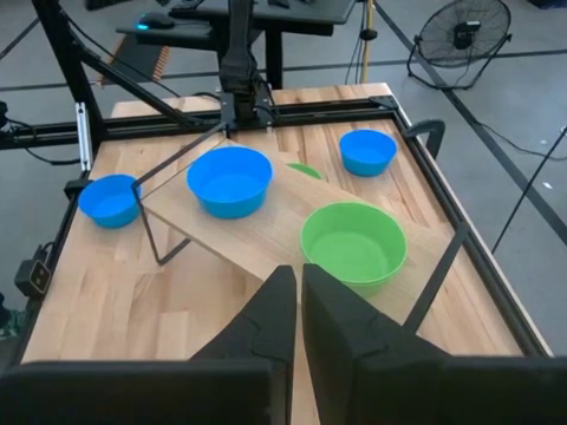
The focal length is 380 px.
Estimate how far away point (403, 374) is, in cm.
4.7
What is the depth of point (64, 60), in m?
0.790
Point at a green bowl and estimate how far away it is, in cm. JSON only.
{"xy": [353, 242], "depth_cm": 47.4}
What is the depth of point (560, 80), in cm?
274.3
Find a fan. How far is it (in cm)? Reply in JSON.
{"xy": [463, 36], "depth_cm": 255.3}
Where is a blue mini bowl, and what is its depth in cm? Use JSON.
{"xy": [106, 202], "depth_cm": 77.1}
